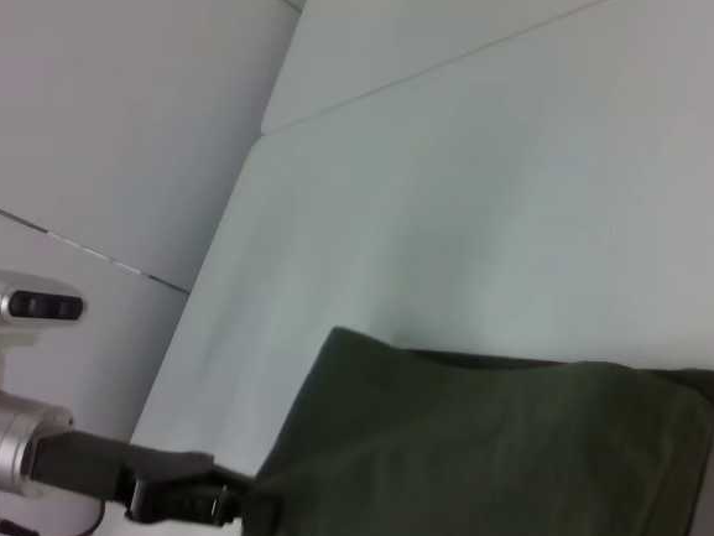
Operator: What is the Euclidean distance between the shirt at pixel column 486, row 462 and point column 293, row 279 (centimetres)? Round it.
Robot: 33
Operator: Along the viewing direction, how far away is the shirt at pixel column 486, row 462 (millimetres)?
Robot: 371
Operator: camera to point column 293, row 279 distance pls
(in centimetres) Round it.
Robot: 67
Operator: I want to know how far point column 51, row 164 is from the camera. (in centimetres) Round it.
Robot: 85
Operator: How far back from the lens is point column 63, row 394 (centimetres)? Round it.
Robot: 86
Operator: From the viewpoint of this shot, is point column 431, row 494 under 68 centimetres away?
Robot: Yes
